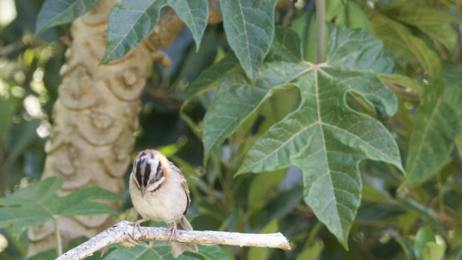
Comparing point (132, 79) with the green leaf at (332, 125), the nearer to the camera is the green leaf at (332, 125).
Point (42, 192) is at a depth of 1261 millimetres.
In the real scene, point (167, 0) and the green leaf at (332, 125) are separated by 221 millimetres, point to point.
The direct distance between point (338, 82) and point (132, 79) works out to 297 millimetres.
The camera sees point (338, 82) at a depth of 1182 millimetres.
